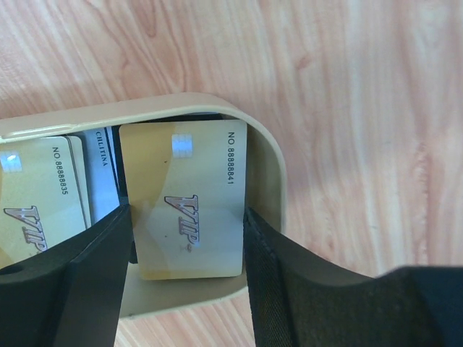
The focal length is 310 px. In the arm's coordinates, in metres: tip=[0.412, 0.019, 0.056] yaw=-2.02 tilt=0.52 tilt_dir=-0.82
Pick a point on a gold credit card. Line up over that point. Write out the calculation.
Gold credit card: at (182, 155)
Where the gripper would land: (186, 212)
Gap right in the image ≈ -0.001 m
Gap up in the image ≈ 0.030 m
Image right, in the arm's axes = (cos(yaw), sin(yaw)) = (cos(-2.02), sin(-2.02)) = (-0.434, -0.901)
Image up, in the arm's axes = (-sin(yaw), cos(yaw)) = (0.901, -0.434)
Move = gap right × image right + gap up × image up = -0.001 × (-0.434, -0.901) + 0.030 × (0.901, -0.434) = (0.027, -0.012) m
Target = tip + move = (0.412, 0.019) + (0.027, -0.012) = (0.439, 0.007) m
Length of the move = √(0.027² + (-0.012)²) = 0.030 m
Lined up before moving (within 0.02 m)? 0.030 ≥ 0.02, so no
